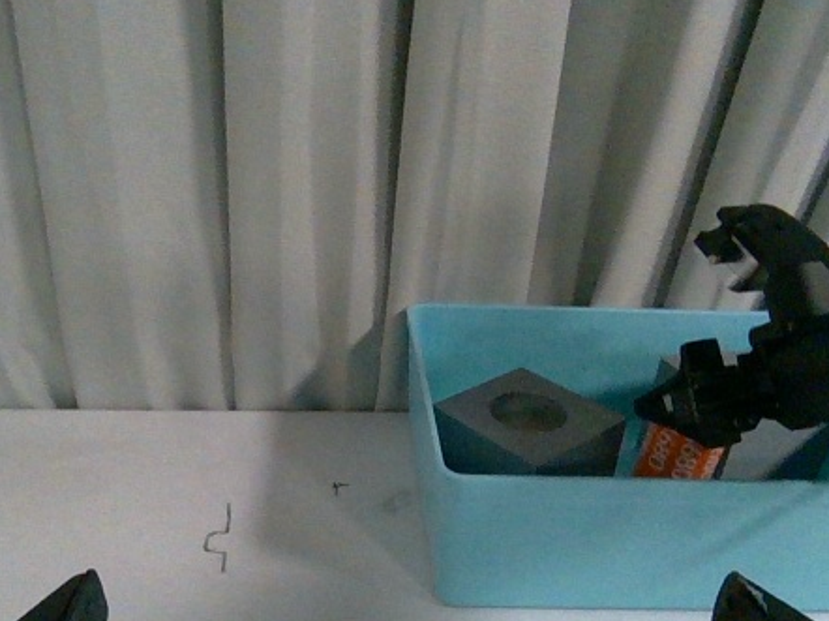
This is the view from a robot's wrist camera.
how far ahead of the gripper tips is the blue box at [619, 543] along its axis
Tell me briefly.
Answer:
0.254 m in the pointing direction.
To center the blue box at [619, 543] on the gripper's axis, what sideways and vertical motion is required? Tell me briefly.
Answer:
Move the gripper 0.157 m right and 0.199 m down.
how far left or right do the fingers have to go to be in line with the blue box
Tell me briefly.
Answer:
Around 0.157 m right.
